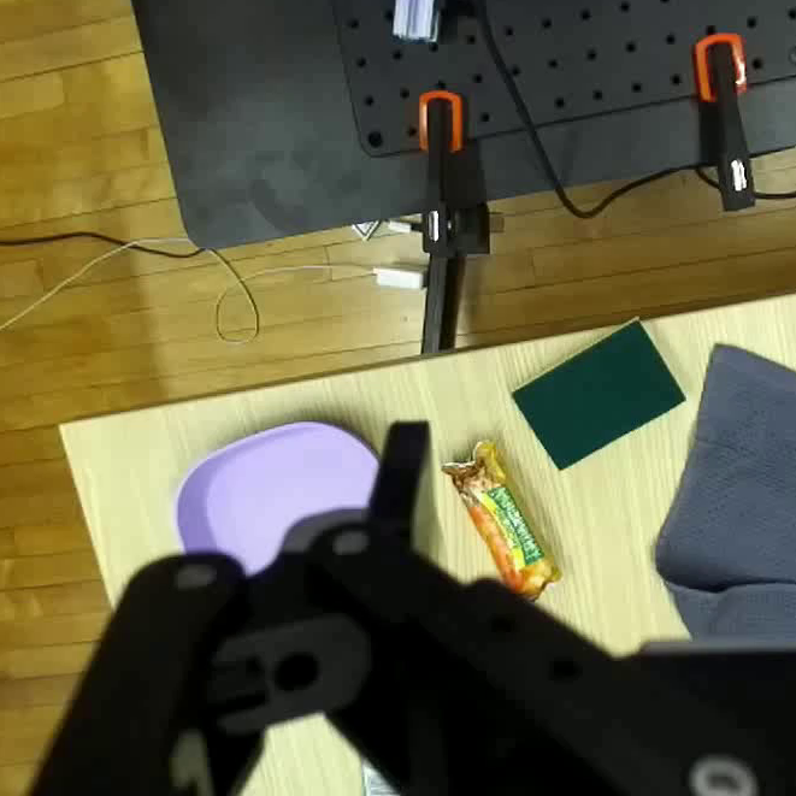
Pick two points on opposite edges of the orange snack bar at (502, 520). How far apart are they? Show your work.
Physical span ≈ 12.1 cm
Edge pixels: (468, 454), (541, 593)
Span in the image = sqrt((541 - 468)^2 + (593 - 454)^2) = 157 px
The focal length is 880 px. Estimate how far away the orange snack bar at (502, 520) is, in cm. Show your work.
Depth = focal length * physical span / span in the image = 880 * 12.1 / 157 = 67.8 cm
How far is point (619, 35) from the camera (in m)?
0.59
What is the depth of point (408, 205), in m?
0.62
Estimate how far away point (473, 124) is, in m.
0.60
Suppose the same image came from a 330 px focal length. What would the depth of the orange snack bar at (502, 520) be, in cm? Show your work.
Depth = focal length * physical span / span in the image = 330 * 12.1 / 157 = 25.4 cm
